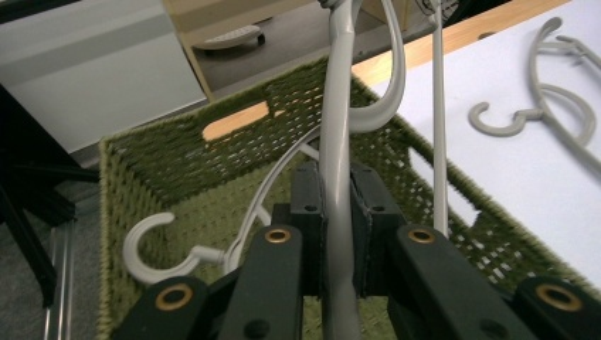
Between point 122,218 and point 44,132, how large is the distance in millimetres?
1056

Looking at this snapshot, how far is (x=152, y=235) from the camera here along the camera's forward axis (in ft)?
1.028

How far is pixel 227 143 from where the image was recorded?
361mm

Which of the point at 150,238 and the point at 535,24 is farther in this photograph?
the point at 535,24

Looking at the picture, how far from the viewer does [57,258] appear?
108.8cm

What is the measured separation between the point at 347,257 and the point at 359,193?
0.060 ft

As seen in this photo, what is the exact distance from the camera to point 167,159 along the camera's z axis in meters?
0.342

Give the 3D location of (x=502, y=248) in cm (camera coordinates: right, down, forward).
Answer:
(13.5, 5.3, 20.4)

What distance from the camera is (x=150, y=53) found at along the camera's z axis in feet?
4.002

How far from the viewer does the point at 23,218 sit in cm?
100.5

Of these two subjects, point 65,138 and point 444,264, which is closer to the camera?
point 444,264

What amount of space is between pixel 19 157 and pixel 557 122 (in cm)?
140.2

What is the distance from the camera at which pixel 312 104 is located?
378 mm

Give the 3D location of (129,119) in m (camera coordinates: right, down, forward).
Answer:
(-0.746, -0.220, 1.332)

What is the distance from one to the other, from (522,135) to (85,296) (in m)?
1.226

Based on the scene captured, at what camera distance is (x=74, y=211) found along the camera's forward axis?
1.209 metres

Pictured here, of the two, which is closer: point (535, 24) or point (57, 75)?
point (535, 24)
